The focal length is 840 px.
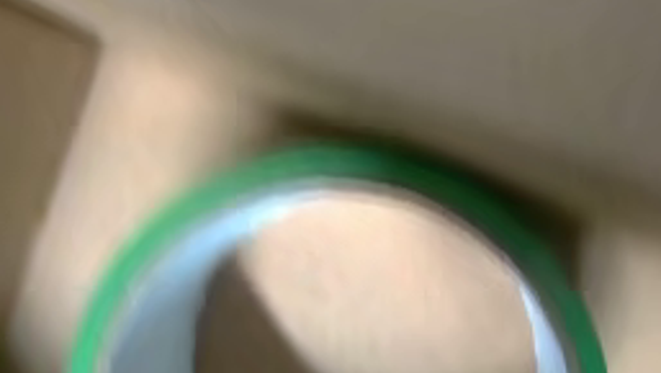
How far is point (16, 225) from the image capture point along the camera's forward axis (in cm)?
17.6

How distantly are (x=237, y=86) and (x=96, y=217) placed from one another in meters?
0.042

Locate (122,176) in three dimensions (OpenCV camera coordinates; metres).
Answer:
(-0.045, -0.002, 0.185)

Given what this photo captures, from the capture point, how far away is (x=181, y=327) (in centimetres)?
17.4

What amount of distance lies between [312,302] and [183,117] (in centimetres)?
4.8

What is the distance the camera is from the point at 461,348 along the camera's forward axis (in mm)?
176

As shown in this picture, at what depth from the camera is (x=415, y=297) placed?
178mm

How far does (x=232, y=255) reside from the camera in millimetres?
184

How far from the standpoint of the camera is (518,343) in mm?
174

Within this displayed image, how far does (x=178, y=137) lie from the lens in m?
0.183

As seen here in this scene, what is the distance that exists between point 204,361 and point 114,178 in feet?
0.145

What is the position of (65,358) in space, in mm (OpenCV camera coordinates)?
(-59, 39, 188)

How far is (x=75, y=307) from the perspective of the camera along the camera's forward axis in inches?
7.37

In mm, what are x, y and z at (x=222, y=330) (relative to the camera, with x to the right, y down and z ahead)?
(-23, 32, 184)

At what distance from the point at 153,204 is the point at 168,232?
0.183 ft

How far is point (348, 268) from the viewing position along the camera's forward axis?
18.0 centimetres

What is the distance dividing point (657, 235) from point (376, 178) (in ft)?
0.244
